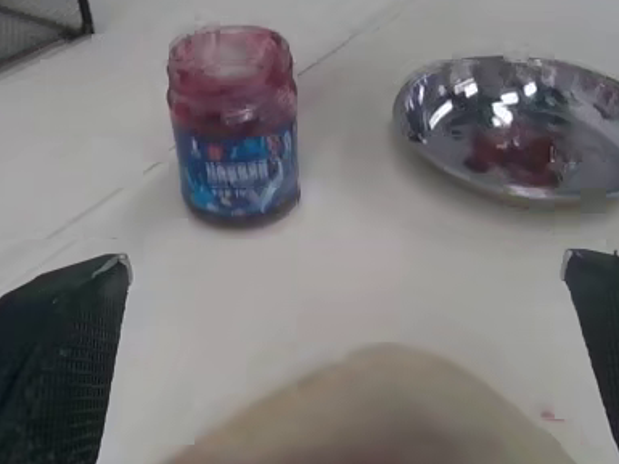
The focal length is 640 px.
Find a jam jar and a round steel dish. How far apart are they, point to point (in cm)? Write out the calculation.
Jam jar: at (230, 73), depth ≈ 25.8 cm
Round steel dish: at (524, 129), depth ≈ 35.5 cm
Difference in the image plane ≈ 15.3 cm
Depth difference = 35.5 − 25.8 = 9.7 cm
Distance = √(difference in the image plane² + depth difference²) = √(15.3² + 9.7²) = 18.1 cm
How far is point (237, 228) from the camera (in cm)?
29.8
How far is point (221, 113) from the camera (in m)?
0.263
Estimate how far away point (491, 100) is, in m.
0.371
